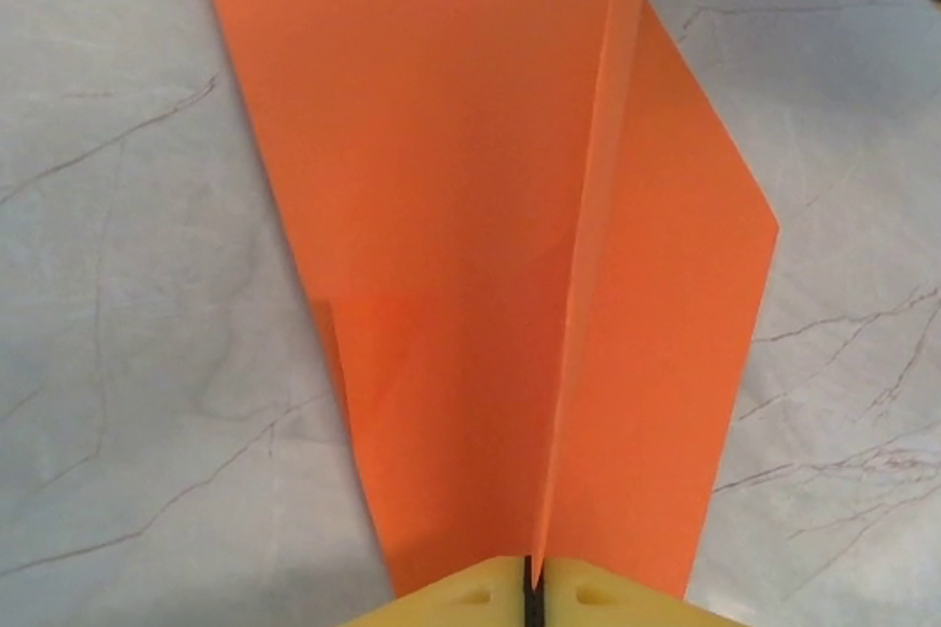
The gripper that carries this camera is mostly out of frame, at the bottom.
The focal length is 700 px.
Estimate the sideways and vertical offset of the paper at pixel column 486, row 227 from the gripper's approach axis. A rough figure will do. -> The gripper should go 1 centimeter left and 4 centimeters up.
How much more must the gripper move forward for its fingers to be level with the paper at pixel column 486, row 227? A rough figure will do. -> That'd be 5 centimeters.
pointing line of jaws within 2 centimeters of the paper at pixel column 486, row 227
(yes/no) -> No.
